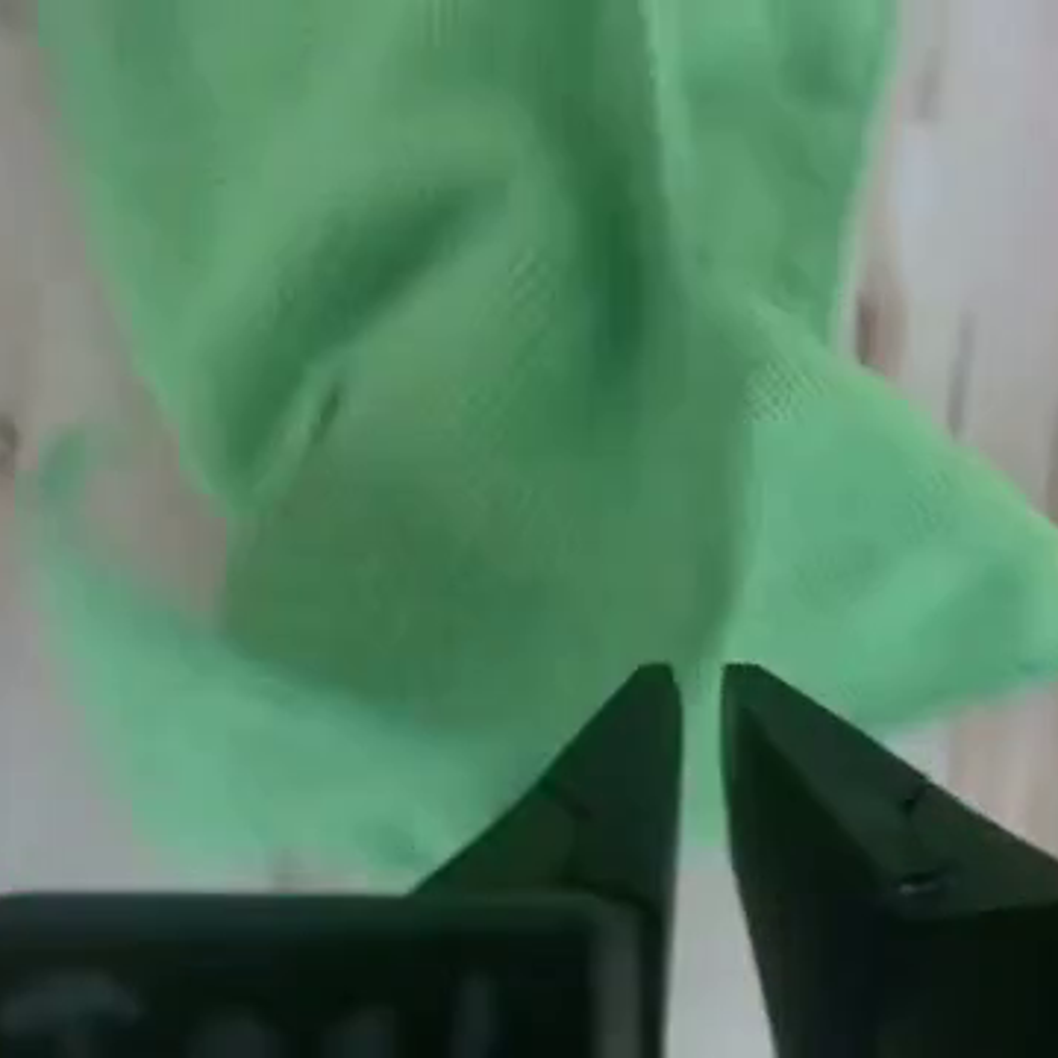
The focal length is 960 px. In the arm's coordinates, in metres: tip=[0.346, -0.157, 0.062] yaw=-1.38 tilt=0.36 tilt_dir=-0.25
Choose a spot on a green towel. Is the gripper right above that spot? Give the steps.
Green towel: pixel (468, 216)
Going straight down, the gripper lands at: (603, 621)
Offset right in the image ≈ -0.024 m
Offset up in the image ≈ 0.074 m
Image right, in the arm's axes = (cos(yaw), sin(yaw)) = (cos(-1.38), sin(-1.38)) = (0.190, -0.982)
Image up, in the arm's axes = (-sin(yaw), cos(yaw)) = (0.982, 0.190)
Move = offset right * image right + offset up * image up = -0.024 * (0.190, -0.982) + 0.074 * (0.982, 0.190) = (0.068, 0.038) m
Target = tip + move = (0.346, -0.157) + (0.068, 0.038) = (0.414, -0.119) m
Distance to move = sqrt(0.068^2 + 0.038^2) = 0.078 m
Lined up (within 0.02 m)? 0.078 >= 0.02, so no
